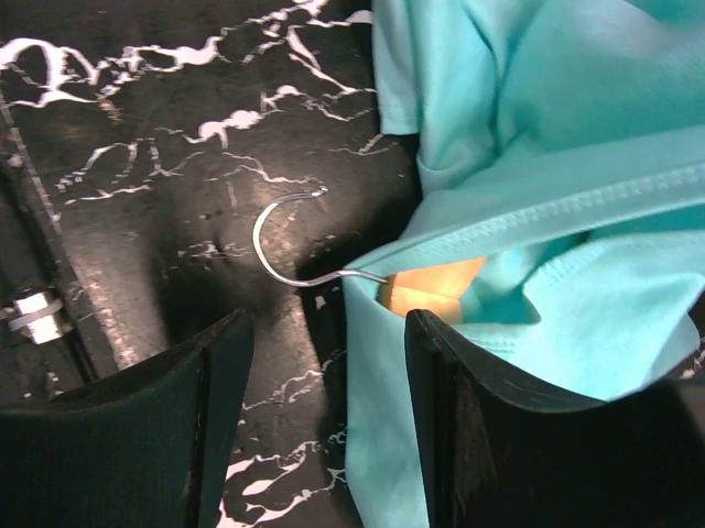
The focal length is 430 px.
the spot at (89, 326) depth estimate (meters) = 0.189
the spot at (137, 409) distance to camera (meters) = 0.065
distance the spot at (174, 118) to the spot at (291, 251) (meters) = 0.081
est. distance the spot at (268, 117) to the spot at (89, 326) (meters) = 0.125
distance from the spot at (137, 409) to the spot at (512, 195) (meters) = 0.151
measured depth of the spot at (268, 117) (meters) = 0.209
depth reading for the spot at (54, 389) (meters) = 0.186
